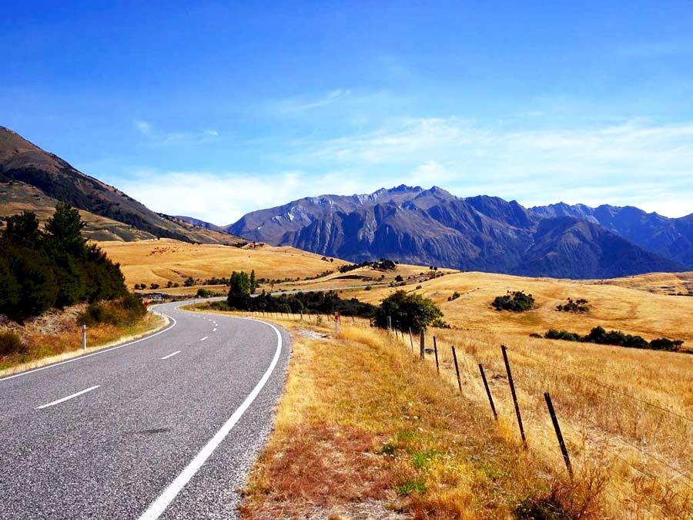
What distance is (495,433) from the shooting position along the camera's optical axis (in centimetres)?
772

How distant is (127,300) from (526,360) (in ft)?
104

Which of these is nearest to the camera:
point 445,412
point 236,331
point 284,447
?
point 284,447

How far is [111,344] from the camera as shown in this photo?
21.0m

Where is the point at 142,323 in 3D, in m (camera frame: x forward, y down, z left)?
(33.91, 5.18, 16.50)

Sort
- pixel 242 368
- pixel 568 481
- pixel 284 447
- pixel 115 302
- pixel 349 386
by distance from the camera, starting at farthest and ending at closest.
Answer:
pixel 115 302, pixel 242 368, pixel 349 386, pixel 284 447, pixel 568 481

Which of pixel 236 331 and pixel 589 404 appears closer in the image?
pixel 589 404

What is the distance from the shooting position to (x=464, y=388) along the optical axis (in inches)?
504

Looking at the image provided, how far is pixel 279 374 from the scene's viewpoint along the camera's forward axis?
41.4 ft

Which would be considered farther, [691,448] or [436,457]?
[691,448]

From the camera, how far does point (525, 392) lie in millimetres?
13281

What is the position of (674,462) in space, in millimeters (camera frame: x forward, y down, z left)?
(8242, 3988, -6468)

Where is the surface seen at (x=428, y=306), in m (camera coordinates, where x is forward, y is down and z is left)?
(33.53, 3.76, -6.57)

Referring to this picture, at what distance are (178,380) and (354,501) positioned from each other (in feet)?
27.1

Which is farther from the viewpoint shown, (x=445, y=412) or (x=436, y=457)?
(x=445, y=412)

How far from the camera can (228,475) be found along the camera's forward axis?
541cm

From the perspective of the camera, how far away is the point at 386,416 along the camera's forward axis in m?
8.16

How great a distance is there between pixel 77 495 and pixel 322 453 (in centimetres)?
306

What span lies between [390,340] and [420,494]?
17568 mm

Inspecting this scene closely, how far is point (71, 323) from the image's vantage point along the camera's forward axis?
25.5 meters

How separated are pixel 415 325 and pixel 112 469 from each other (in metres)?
29.2

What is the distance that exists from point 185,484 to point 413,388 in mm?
6766

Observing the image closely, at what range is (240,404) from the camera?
9.12 m
